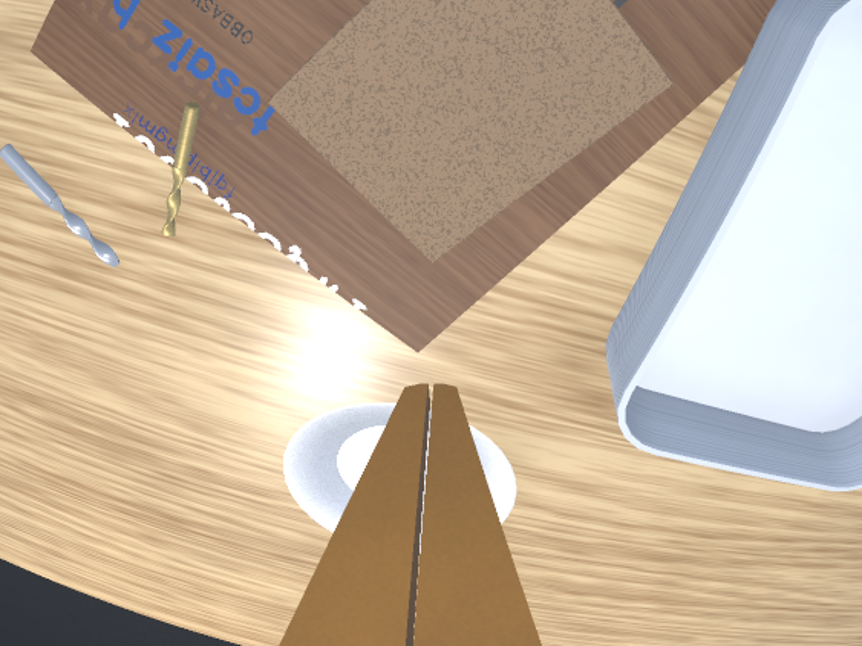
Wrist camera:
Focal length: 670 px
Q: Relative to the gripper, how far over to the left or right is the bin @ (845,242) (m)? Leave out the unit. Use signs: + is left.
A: -0.224
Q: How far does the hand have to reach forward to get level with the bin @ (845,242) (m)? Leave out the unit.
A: 0.220
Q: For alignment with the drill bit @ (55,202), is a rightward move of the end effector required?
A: No
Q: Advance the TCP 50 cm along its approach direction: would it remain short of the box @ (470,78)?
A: No
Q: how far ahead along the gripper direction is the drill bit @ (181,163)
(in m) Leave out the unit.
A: 0.227
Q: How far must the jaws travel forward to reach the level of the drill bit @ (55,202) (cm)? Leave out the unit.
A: 23.1
